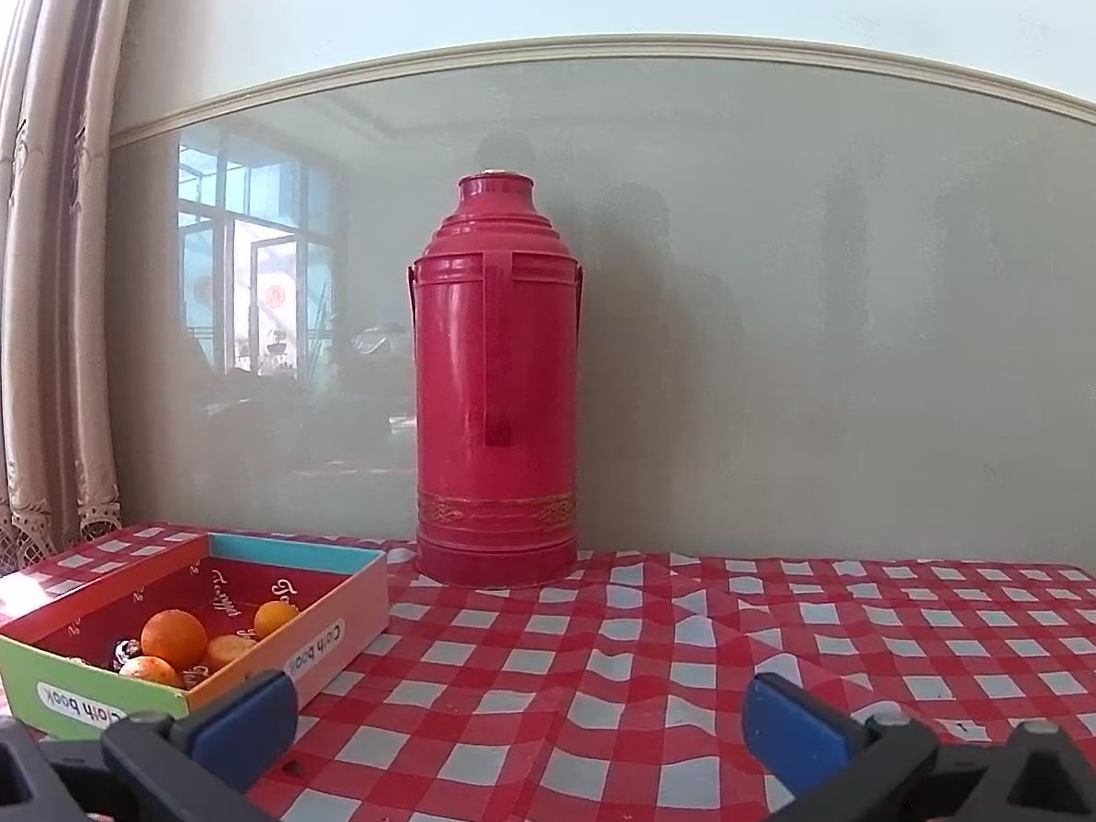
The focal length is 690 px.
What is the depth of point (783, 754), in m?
0.112
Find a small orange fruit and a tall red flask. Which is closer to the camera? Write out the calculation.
Small orange fruit: at (171, 636), depth ≈ 37.1 cm
Tall red flask: at (495, 281), depth ≈ 50.3 cm
Comparison: 37.1 < 50.3
Closer: small orange fruit
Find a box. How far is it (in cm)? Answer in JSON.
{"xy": [217, 578], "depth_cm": 53.6}
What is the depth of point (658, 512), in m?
0.713
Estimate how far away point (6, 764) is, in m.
0.068
